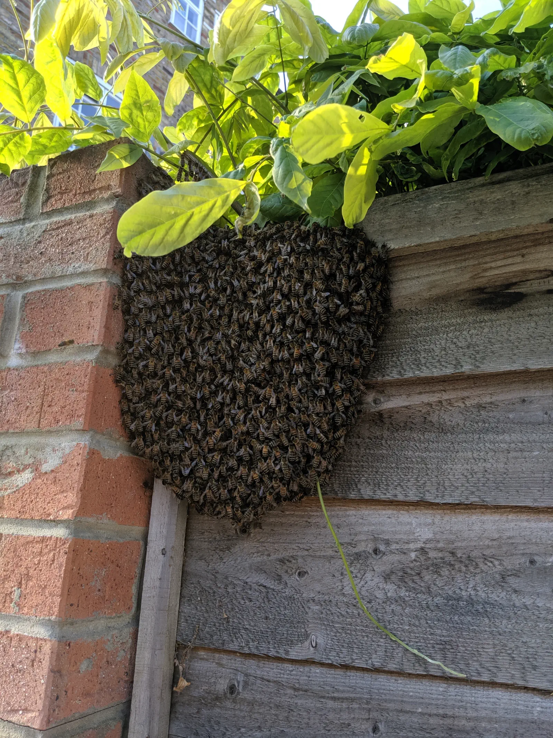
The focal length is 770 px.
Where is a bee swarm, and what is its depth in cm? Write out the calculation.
Position in the image: (249, 360)
Endpoints: (180, 495), (318, 225)
Size in the image = sqrt((318 - 180)^2 + (495 - 225)^2) = 303 px
Real size: about 29.1 cm
Distance = focal length * real size / size in the image = 770 * 29.1 / 303 = 74.0 cm
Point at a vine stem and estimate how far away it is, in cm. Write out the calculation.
Position in the image: (367, 611)
Endpoints: (317, 480), (461, 677)
Size in the image = sqrt((461 - 317)^2 + (677 - 480)^2) = 244 px
Real size: about 21.6 cm
Distance = focal length * real size / size in the image = 770 * 21.6 / 244 = 68.2 cm
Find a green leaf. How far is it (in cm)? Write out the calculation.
Position in the image: (175, 215)
Endpoints: (120, 242), (244, 183)
Size in the image = sqrt((244 - 120)^2 + (242 - 183)^2) = 137 px
Real size: about 10.9 cm
Distance = focal length * real size / size in the image = 770 * 10.9 / 137 = 61.3 cm
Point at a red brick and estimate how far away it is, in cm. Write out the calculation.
Position in the image: (91, 182)
Endpoints: (46, 184), (161, 173)
Size in the image = sqrt((161 - 46)^2 + (184 - 173)^2) = 116 px
Real size: about 12.2 cm
Distance = focal length * real size / size in the image = 770 * 12.2 / 116 = 81.0 cm
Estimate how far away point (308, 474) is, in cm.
71.5
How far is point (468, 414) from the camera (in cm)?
70.8
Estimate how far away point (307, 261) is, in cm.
72.8
